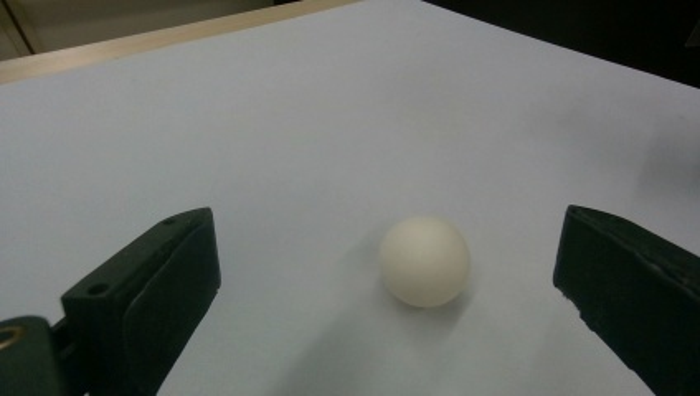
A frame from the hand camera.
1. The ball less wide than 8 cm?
Yes
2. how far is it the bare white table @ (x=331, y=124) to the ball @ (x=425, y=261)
15.2 cm
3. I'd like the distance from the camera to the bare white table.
26.2 cm
